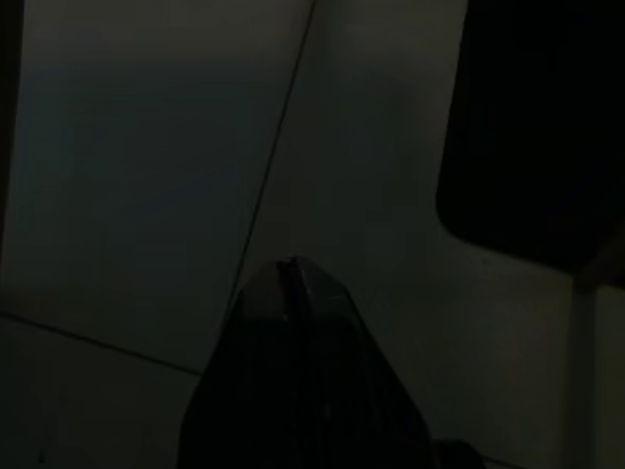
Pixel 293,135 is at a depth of 29 inches.
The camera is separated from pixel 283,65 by 30 inches.
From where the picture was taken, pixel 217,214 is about 27 inches away.
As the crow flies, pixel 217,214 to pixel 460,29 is 16 inches.
